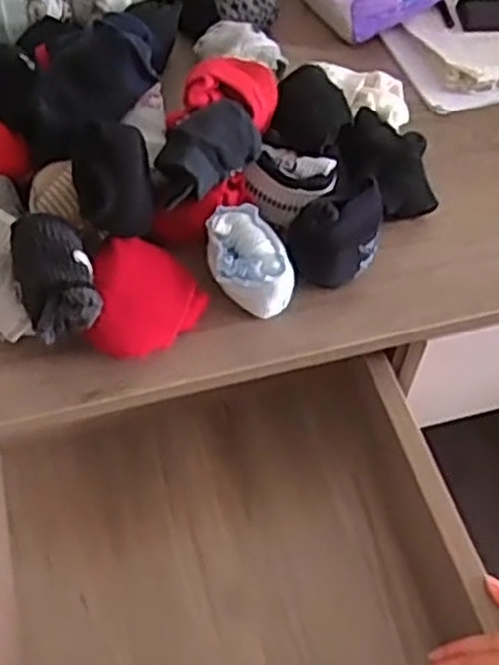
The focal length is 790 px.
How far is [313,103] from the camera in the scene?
595 millimetres

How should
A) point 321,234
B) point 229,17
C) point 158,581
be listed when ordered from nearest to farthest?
point 321,234 < point 158,581 < point 229,17

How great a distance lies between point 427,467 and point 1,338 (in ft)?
1.001

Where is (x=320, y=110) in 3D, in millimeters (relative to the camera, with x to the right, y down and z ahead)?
(53, -168, 597)

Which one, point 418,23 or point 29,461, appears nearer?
point 29,461

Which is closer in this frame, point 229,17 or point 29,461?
point 29,461

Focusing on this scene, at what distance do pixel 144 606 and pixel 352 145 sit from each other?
374 mm

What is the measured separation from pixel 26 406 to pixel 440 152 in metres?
0.390

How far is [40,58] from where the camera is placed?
0.606m

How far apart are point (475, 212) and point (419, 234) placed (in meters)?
0.050

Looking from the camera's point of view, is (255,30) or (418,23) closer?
(255,30)

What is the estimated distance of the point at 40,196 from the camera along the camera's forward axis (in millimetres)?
530

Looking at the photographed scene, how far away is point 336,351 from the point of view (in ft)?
1.821

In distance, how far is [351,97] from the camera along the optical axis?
617mm

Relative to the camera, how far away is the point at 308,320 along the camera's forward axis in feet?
1.856

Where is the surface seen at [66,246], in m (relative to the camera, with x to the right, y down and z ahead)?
(-0.117, -0.055, 0.491)

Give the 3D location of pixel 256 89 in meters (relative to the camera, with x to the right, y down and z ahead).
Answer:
(0.004, -0.173, 0.554)

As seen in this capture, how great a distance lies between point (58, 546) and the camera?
23.67 inches

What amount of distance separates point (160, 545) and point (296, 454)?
13.2 centimetres

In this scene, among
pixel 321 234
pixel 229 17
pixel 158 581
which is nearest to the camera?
pixel 321 234

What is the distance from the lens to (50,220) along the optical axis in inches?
19.61

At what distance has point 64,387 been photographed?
1.710 ft

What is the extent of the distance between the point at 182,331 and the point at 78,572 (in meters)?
0.206
